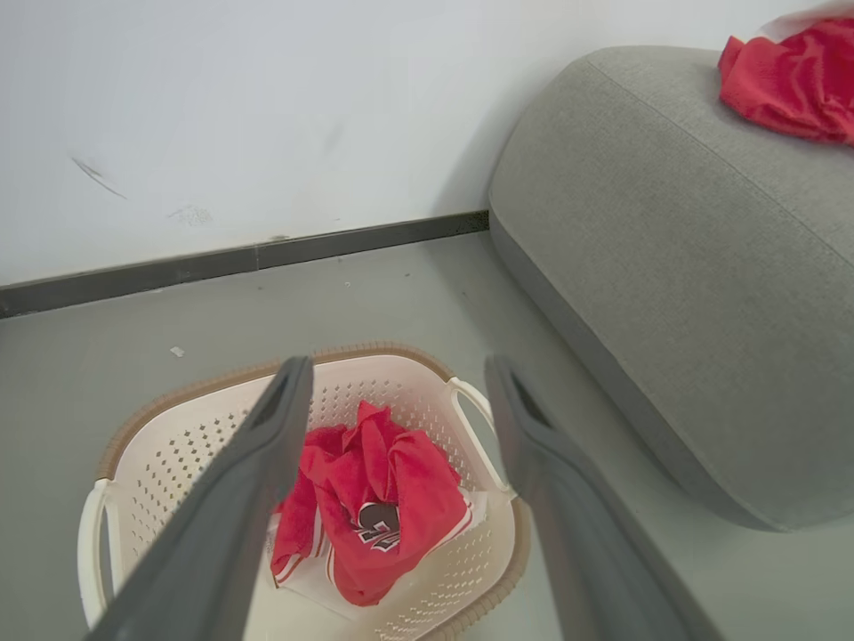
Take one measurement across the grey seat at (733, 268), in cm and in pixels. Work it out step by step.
True size ≈ 43.1 cm
Endpoints: (733, 115), (733, 521)
Apparent size = 521 - 115 = 406 px
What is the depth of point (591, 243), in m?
0.513
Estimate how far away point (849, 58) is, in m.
0.346
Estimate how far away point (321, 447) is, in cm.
41.7
